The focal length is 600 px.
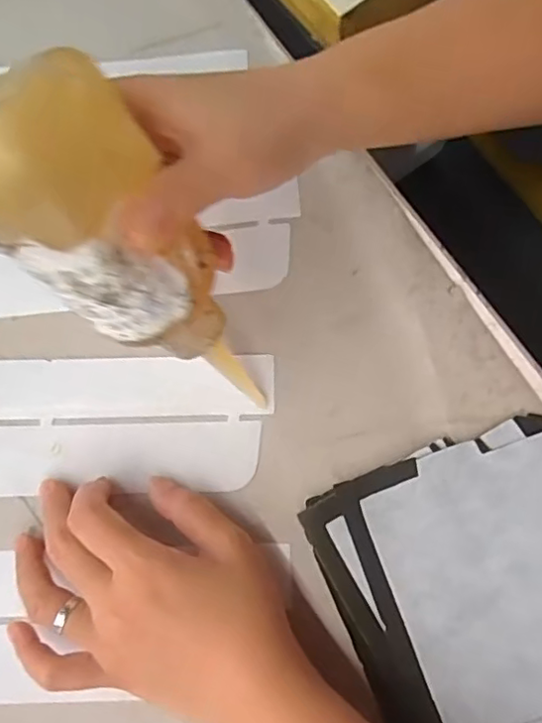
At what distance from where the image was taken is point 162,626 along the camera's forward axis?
236 mm

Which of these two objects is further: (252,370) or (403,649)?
(252,370)

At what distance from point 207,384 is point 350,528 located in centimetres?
10.2

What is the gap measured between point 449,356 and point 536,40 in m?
0.149

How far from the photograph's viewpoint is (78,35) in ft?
1.306

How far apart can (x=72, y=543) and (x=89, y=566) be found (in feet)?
0.042

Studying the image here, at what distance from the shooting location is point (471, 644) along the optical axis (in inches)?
9.97

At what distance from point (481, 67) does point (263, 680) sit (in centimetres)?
28.9

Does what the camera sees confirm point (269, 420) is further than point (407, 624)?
Yes

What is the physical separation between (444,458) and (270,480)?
0.282 ft

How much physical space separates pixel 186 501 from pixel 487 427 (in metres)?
0.150

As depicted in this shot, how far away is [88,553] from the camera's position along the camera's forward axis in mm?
255

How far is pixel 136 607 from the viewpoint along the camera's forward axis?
0.791 ft

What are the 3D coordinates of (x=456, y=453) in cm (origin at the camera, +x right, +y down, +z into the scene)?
(9.1, 4.6, 27.7)

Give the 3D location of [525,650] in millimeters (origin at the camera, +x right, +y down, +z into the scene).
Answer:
(116, 132, 249)

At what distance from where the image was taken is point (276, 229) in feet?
1.070

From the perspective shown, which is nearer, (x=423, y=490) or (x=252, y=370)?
(x=423, y=490)

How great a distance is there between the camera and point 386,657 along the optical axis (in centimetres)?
25.6

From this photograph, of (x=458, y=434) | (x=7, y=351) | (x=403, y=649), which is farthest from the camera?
(x=7, y=351)

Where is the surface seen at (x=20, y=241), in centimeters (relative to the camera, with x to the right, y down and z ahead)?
(-7.6, -3.5, 19.7)

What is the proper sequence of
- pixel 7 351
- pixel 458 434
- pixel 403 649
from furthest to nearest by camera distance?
pixel 7 351 → pixel 458 434 → pixel 403 649

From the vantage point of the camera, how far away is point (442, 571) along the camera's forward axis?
0.865 feet

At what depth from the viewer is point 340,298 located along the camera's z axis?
0.314 meters
